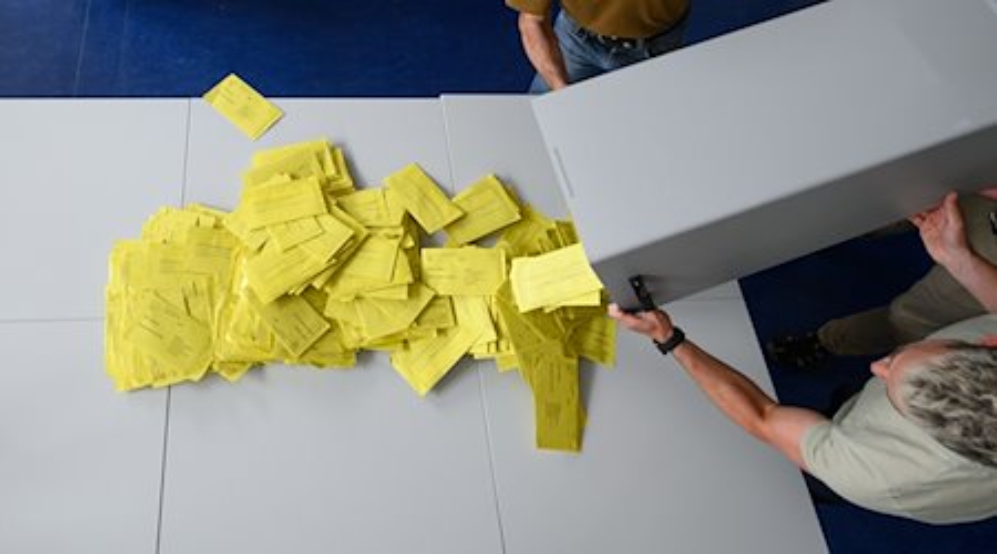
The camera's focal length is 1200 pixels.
How far does the black shoe near x=796, y=351 sit from the yellow envelope near x=464, y=271 (feet)? No need to be exact. Answer: 5ft.
Let me know the depth of the pile of yellow envelopes near x=357, y=286. Measure in feet. No need to be exact. Answer: 10ft.
Between the pile of yellow envelopes near x=357, y=286 and the spot at x=776, y=311, how far is it (feet)? No need to be exact. Answer: 6ft.
Where along the depth axis is the yellow envelope near x=464, y=271, counting from the camera (feet)? No need to be exact. Answer: 11ft.
